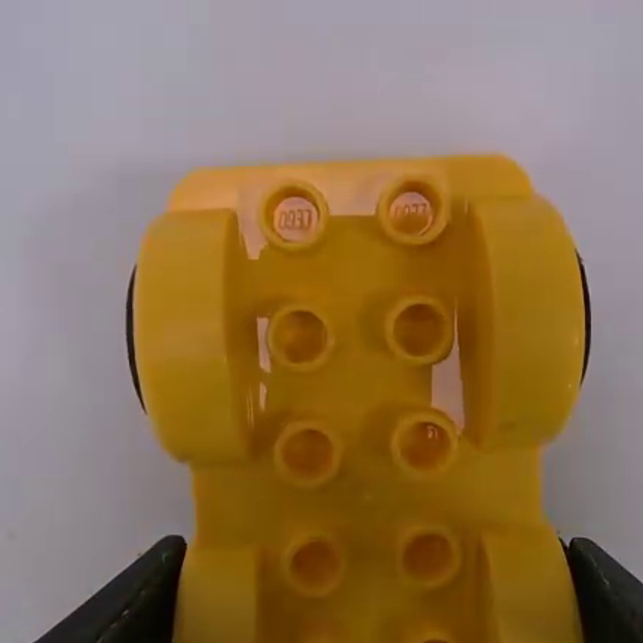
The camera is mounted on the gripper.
tool tip to the yellow wheeled block @ (374, 570)	1.7 cm
